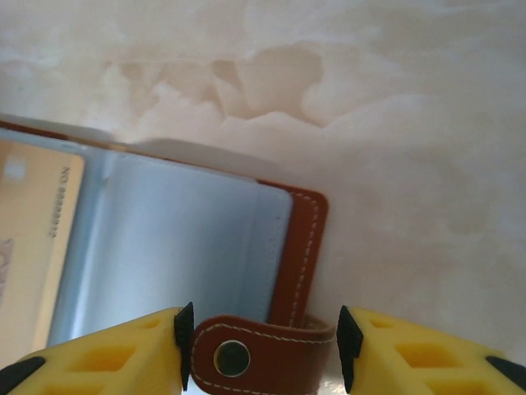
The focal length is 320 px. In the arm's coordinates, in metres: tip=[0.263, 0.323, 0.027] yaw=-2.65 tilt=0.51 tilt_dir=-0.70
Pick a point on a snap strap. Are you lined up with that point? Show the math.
Snap strap: pixel (271, 350)
Spot straight below the gripper: (265, 323)
Offset right in the picture ≈ 0.003 m
Offset up in the picture ≈ -0.005 m
Picture right, in the arm's axes = (cos(yaw), sin(yaw)) = (cos(-2.65), sin(-2.65)) = (-0.882, -0.472)
Picture up, in the arm's axes = (-sin(yaw), cos(yaw)) = (0.472, -0.882)
Move = offset right * picture right + offset up * picture up = 0.003 * (-0.882, -0.472) + (-0.005) * (0.472, -0.882) = (-0.005, 0.003) m
Goal = tip + move = (0.263, 0.323) + (-0.005, 0.003) = (0.258, 0.326) m
Length of the move = sqrt((-0.005)^2 + 0.003^2) = 0.006 m
Lined up (within 0.02 m)? 0.006 < 0.02, so yes
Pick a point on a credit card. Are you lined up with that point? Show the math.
Credit card: pixel (33, 239)
Spot straight below the gripper: (265, 323)
Offset right in the picture ≈ -0.087 m
Offset up in the picture ≈ 0.023 m
Picture right, in the arm's axes = (cos(yaw), sin(yaw)) = (cos(-2.65), sin(-2.65)) = (-0.882, -0.472)
Picture up, in the arm's axes = (-sin(yaw), cos(yaw)) = (0.472, -0.882)
Move = offset right * picture right + offset up * picture up = -0.087 * (-0.882, -0.472) + 0.023 * (0.472, -0.882) = (0.088, 0.021) m
Goal = tip + move = (0.263, 0.323) + (0.088, 0.021) = (0.351, 0.344) m
Length of the move = sqrt(0.088^2 + 0.021^2) = 0.090 m
Lined up (within 0.02 m)? 0.090 >= 0.02, so no
